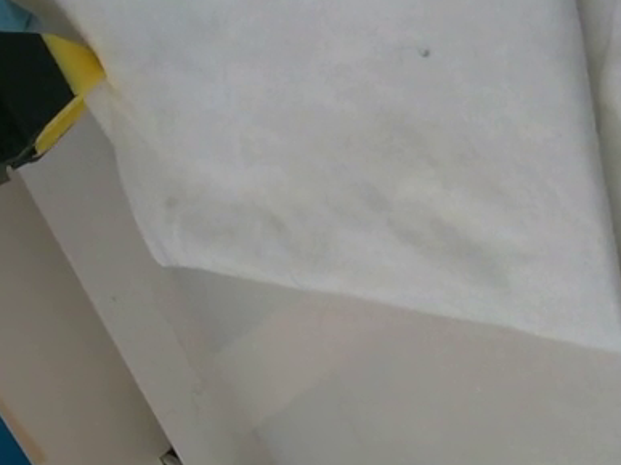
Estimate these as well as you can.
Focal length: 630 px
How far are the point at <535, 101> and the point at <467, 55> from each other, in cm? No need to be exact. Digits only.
3
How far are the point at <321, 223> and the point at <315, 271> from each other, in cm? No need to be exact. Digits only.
3
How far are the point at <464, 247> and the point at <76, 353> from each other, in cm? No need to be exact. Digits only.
63
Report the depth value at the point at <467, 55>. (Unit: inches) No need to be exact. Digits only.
8
